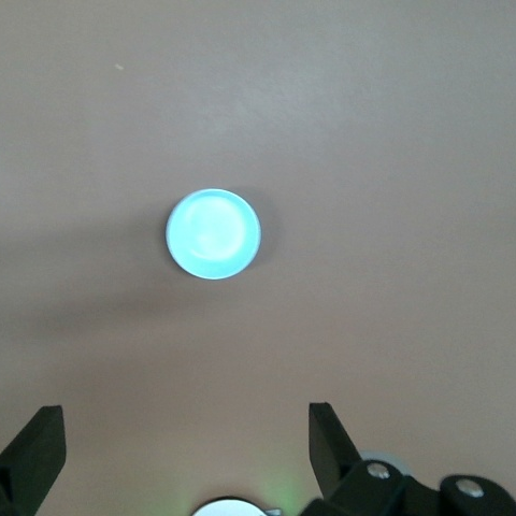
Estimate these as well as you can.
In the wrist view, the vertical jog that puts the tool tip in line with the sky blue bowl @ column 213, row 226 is 2.3 inches up.
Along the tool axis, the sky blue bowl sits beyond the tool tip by 16.5 inches.
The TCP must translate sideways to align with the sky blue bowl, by 0.5 inches right.
